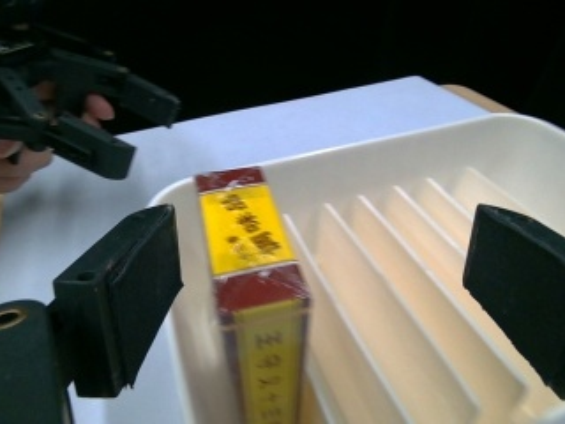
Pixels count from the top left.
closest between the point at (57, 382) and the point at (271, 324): the point at (57, 382)
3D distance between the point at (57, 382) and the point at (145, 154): 371 mm
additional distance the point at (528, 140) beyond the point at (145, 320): 153 mm
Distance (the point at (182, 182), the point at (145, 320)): 118 mm
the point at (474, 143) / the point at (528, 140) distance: 33 mm
